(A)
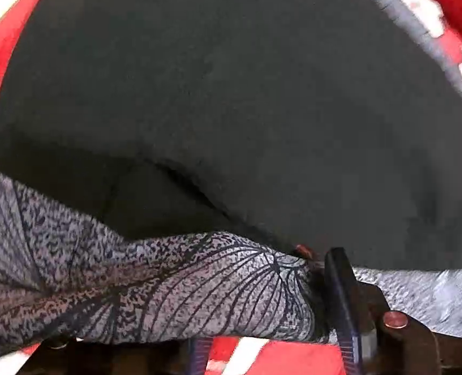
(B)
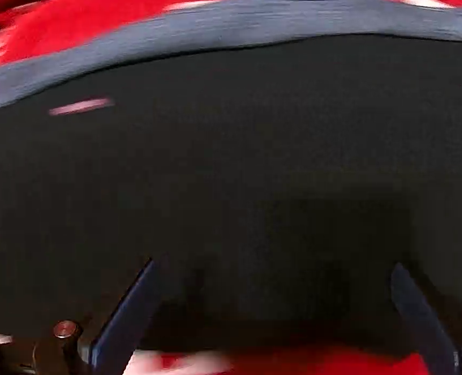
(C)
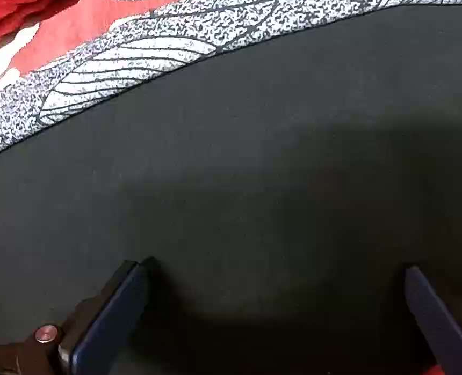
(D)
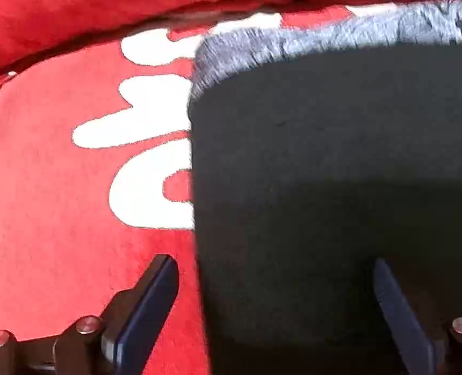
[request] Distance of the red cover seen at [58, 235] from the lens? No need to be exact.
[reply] 21 cm.
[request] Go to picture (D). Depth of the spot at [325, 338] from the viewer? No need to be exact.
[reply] 11 cm.
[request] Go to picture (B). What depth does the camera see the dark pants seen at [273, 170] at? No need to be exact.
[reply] 16 cm.
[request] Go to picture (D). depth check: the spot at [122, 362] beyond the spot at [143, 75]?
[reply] Nope.
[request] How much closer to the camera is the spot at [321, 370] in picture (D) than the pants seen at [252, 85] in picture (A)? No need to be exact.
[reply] 9 cm.
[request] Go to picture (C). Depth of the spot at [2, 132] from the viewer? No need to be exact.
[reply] 15 cm.
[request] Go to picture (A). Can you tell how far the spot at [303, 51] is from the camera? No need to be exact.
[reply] 21 cm.
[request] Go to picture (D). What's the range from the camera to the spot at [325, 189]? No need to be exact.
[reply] 13 cm.
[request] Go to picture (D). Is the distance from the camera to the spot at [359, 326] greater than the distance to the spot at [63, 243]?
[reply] Nope.
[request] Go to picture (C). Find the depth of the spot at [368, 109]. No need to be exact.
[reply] 12 cm.
